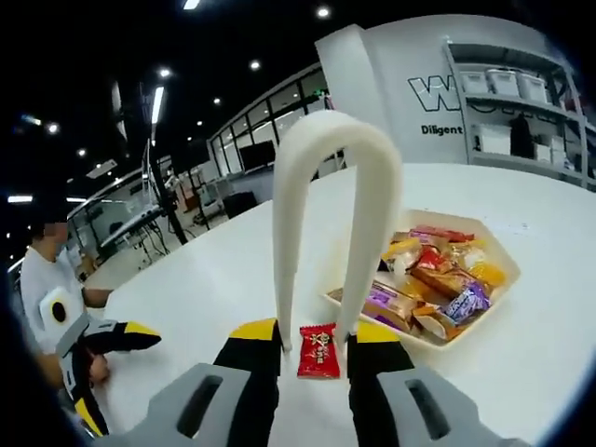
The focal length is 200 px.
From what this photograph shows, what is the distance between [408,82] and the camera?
5.370 ft

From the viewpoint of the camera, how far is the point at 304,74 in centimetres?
278.4

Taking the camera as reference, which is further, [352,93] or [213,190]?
[213,190]

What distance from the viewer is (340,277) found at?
0.673 feet

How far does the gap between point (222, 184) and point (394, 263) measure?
15.294 feet

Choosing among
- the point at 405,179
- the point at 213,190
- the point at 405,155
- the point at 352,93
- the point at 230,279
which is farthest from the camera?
the point at 213,190

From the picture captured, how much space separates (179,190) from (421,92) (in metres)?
5.138

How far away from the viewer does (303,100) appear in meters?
3.150

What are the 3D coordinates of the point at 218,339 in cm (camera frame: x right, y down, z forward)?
(-9.5, 11.1, 16.9)

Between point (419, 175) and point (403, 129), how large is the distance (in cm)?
199.0

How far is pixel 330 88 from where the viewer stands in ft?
6.830

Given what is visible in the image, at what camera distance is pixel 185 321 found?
0.199 m

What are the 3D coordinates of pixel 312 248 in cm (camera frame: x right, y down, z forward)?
(0.5, 2.2, 30.3)

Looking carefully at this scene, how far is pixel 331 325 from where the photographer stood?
0.150m

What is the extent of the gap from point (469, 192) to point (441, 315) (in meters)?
0.407

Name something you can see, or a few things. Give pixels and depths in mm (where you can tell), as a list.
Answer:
- beige tray (487,315)
- white table (205,279): 286 mm
- small red snack packet (318,352): 129 mm

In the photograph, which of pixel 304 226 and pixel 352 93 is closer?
pixel 304 226

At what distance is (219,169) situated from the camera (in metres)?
4.825
